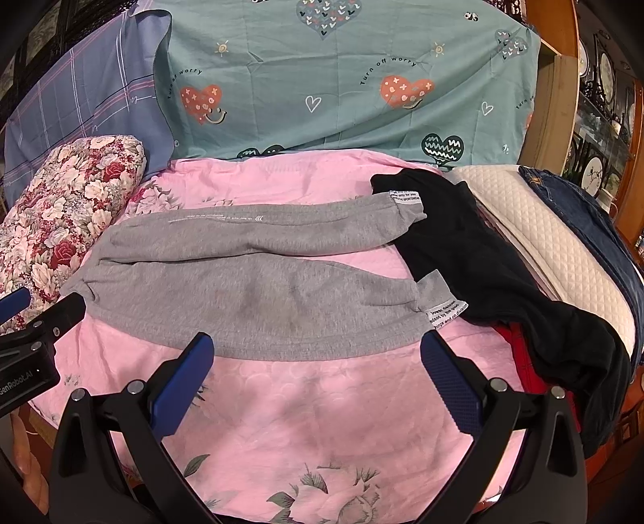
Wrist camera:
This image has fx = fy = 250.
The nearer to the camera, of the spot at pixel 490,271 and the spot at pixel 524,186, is the spot at pixel 490,271.
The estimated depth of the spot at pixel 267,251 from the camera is 40 cm.
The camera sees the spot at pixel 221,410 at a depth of 22 cm.
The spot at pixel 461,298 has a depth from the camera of 34 cm.
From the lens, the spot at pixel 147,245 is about 37 cm away.
